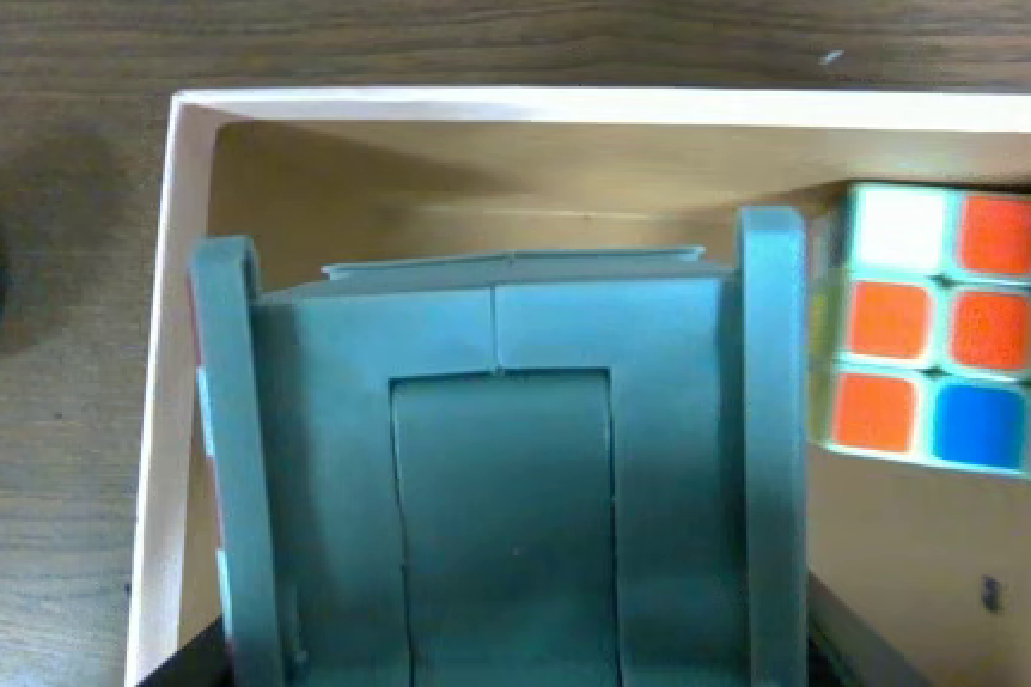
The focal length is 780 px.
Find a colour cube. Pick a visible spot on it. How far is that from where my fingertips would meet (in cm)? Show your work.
Where the fingertips would meet: at (512, 598), depth ≈ 9.5 cm
Colour cube: at (981, 288), depth ≈ 15.5 cm
Ahead = object depth - fingertip depth = 15.5 - 9.5 = 6.0 cm
Right of the fingertips ≈ 9.4 cm
Down from the fingertips ≈ -4.0 cm
Distance = √(ahead² + right² + down²) = √(6.0² + 9.4² + (-4.0)²) = 11.8 cm
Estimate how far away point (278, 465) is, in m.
0.067
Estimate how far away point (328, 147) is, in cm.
16.6
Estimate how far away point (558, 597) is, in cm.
7.0
